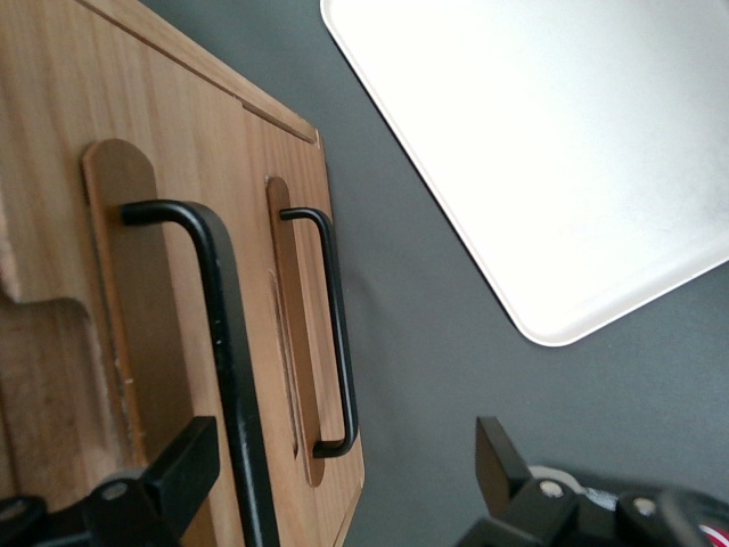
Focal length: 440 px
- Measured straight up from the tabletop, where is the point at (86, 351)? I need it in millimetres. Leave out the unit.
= 302
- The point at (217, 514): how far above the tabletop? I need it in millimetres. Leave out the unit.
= 266
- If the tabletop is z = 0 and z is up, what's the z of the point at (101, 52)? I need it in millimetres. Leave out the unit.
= 276
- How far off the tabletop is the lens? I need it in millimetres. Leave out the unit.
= 406
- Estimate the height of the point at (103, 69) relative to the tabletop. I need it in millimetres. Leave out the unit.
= 276
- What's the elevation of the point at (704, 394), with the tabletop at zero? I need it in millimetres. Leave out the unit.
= 0
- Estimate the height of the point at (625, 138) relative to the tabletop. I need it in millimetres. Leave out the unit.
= 0
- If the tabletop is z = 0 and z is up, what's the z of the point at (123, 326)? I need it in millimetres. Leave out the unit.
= 292
